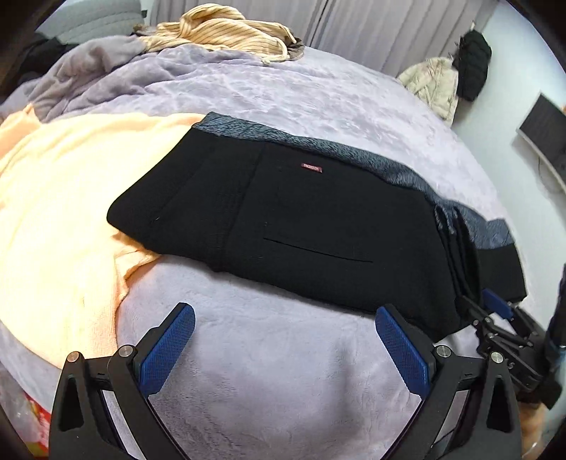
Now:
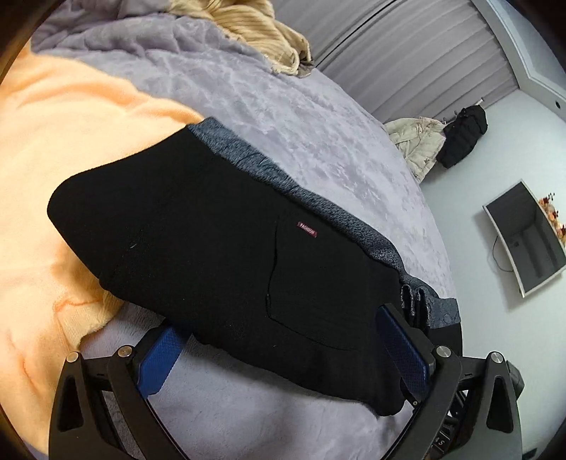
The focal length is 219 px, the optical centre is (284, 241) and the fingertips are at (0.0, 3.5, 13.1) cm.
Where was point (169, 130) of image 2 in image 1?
[182, 133]
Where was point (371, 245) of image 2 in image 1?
[384, 170]
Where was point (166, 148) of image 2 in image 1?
[181, 146]
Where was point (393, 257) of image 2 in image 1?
[413, 179]
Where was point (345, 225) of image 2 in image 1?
[350, 156]
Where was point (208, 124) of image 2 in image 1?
[209, 118]
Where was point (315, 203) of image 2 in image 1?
[313, 144]
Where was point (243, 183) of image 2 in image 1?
[246, 147]
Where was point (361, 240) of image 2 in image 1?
[371, 166]
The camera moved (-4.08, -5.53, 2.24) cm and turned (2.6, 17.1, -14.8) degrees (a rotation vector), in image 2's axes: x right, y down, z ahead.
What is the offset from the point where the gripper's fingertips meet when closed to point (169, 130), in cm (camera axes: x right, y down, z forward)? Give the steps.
Same point in image 1: (182, 133)
Lens distortion: too large to triangulate
Depth by eye ≈ 17.3 cm
Right of the camera ≈ -11.4 cm
Down from the camera ≈ -10.9 cm
Offset = (right, down, depth) - fingertips = (-11.4, -10.9, 17.3) - (0.0, 3.5, 13.1) = (-11.4, -14.4, 4.2) cm
Would closing now pinch that exact spot? no
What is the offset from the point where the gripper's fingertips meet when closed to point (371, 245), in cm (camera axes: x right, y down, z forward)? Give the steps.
Same point in image 1: (384, 170)
Lens distortion: too large to triangulate
Depth by eye ≈ 24.8 cm
Right of the camera ≈ 10.4 cm
Down from the camera ≈ 0.4 cm
Offset = (right, down, depth) - fingertips = (10.4, 0.4, 24.8) - (0.0, 3.5, 13.1) = (10.4, -3.1, 11.7) cm
Would closing now pinch that exact spot? no
